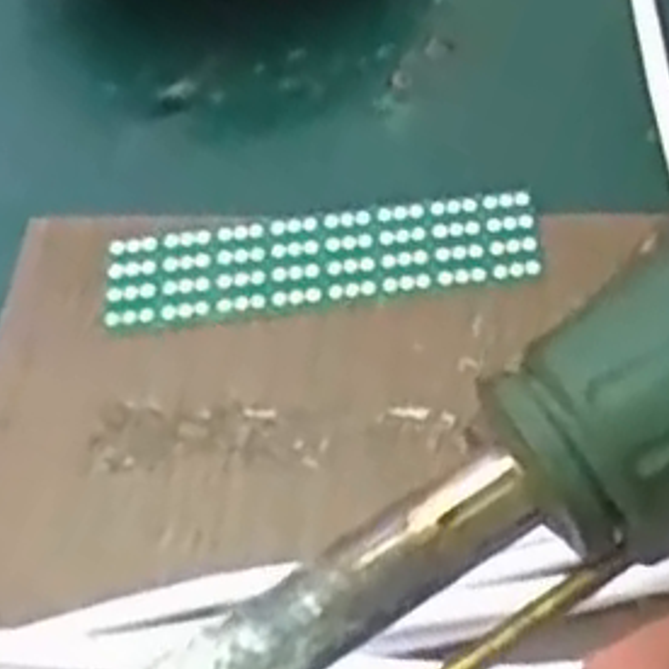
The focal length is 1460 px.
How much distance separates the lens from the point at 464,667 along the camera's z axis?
0.196 meters

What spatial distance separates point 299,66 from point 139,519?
0.459 ft

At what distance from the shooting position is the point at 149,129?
396 mm

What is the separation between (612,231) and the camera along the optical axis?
344 millimetres

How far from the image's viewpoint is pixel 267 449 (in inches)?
12.87

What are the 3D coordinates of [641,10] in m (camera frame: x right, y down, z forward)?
(0.077, -0.081, 0.356)

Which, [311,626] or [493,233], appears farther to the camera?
[493,233]

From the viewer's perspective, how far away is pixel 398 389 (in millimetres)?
331

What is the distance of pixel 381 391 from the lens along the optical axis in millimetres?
331

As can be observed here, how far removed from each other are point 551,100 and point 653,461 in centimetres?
22.7

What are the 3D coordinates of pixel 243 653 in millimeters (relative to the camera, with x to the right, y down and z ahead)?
(-11, 39, 186)

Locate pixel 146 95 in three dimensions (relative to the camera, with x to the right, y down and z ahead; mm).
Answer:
(-50, -65, 400)

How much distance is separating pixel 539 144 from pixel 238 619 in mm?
229

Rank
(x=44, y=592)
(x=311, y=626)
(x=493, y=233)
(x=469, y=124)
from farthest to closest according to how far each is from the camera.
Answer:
(x=469, y=124) → (x=493, y=233) → (x=44, y=592) → (x=311, y=626)

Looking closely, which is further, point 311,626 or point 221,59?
point 221,59

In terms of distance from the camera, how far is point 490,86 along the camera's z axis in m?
0.396

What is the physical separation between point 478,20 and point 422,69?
0.025 meters

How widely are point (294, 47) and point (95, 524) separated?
149mm

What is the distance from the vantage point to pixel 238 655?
18.6 cm

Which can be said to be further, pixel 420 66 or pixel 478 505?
pixel 420 66

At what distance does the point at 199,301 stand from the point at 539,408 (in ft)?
0.577

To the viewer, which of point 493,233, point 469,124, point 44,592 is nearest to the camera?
point 44,592

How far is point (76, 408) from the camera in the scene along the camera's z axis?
340mm
